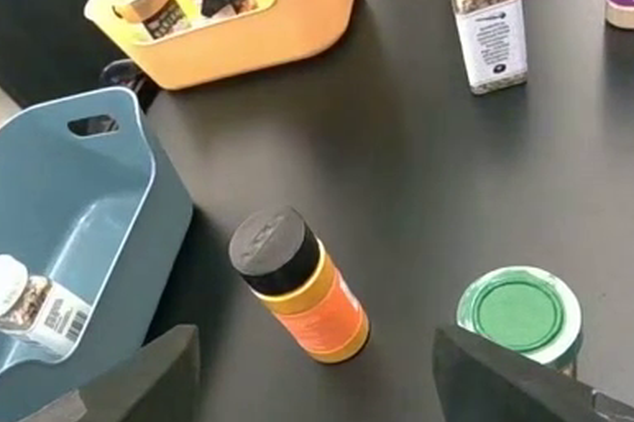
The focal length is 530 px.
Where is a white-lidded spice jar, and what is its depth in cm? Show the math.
Pixel: (28, 306)
Opposite edges: (10, 334), (44, 276)
Apparent size = √((44 − 10)² + (334 − 276)²) = 67 px
Physical size ≈ 4.7 cm
Depth = focal length × physical size ÷ apparent size = 530 × 4.7 ÷ 67 = 37.2 cm
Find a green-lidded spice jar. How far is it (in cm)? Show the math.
Pixel: (518, 306)
Opposite edges: (470, 285), (580, 333)
Apparent size = √((580 − 470)² + (333 − 285)²) = 120 px
Physical size ≈ 4.3 cm
Depth = focal length × physical size ÷ apparent size = 530 × 4.3 ÷ 120 = 19.0 cm
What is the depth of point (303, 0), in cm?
49.0
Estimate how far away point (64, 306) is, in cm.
40.1
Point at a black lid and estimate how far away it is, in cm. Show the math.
Pixel: (273, 248)
Opposite edges: (249, 216), (298, 286)
Apparent size = √((298 − 249)² + (286 − 216)²) = 85 px
Physical size ≈ 4.7 cm
Depth = focal length × physical size ÷ apparent size = 530 × 4.7 ÷ 85 = 29.3 cm
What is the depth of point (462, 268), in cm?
34.6
